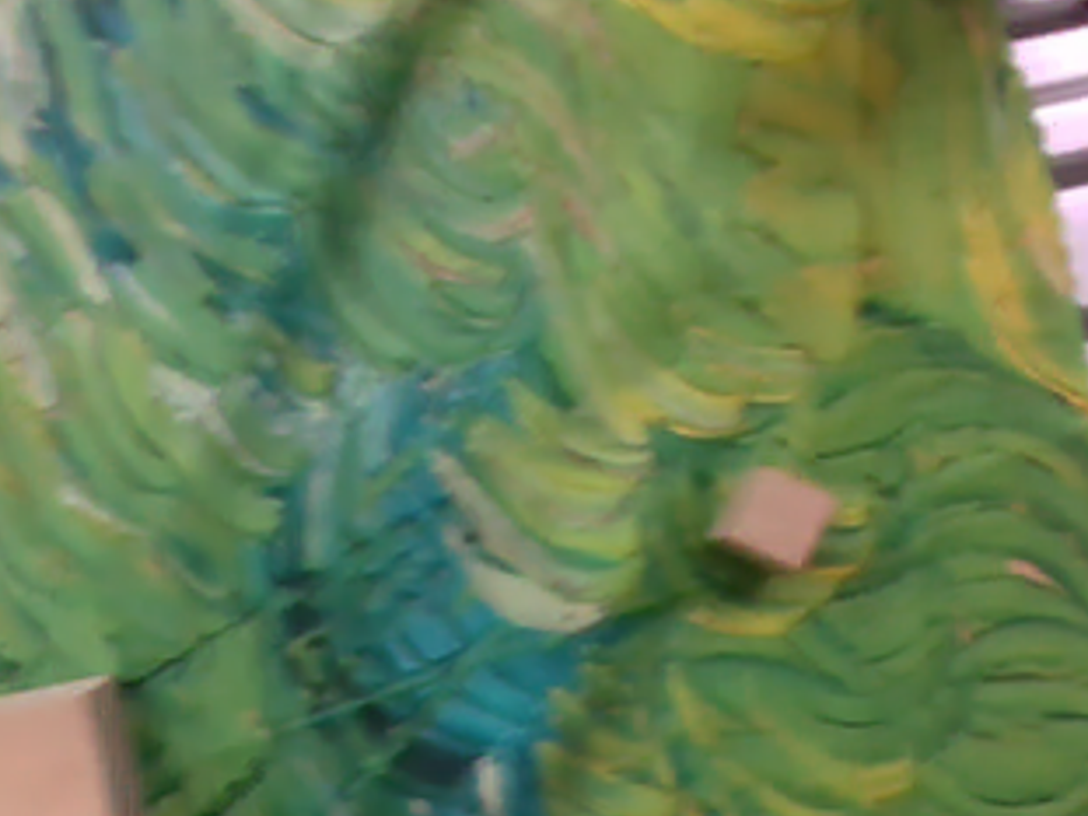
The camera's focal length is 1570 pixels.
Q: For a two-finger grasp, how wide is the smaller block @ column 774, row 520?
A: I'd estimate 2.4 centimetres.
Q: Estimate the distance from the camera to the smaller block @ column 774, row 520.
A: 39.0 centimetres.
